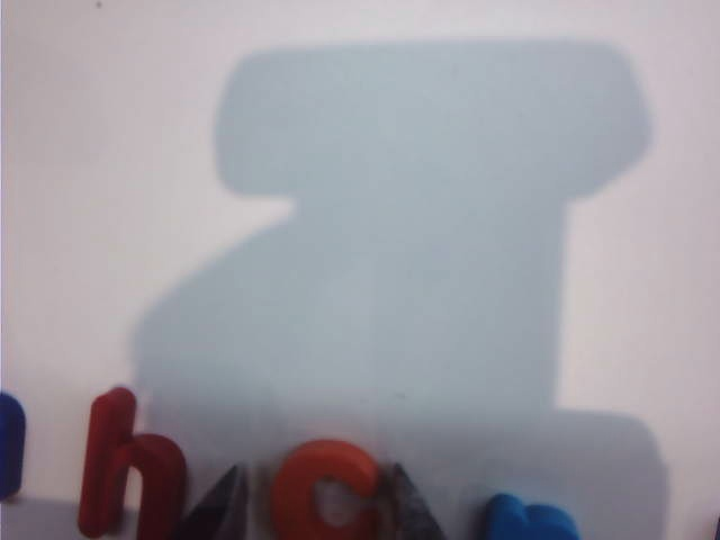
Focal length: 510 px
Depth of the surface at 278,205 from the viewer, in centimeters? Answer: 10.2 cm from the camera.
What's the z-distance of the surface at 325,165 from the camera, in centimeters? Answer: That's 10.0 cm.
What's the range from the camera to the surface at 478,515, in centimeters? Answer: Close to 10.1 cm.
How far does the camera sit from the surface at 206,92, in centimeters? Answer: It's about 10.3 cm away.
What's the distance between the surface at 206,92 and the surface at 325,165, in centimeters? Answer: That's roughly 2.8 cm.
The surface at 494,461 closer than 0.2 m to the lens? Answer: yes
